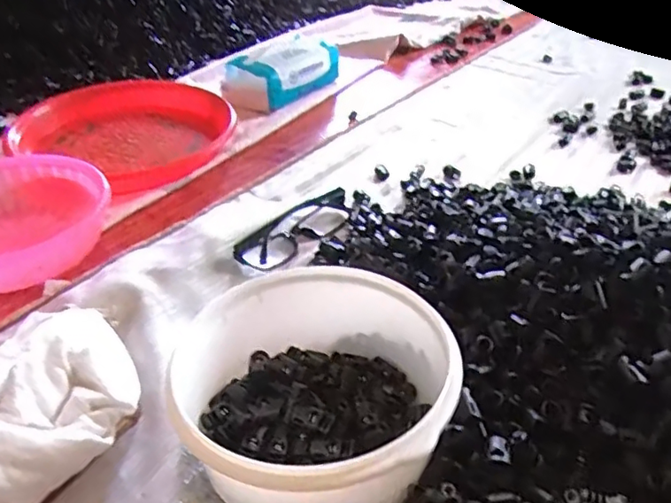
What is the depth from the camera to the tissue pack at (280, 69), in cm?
83.5
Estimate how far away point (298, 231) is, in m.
0.54
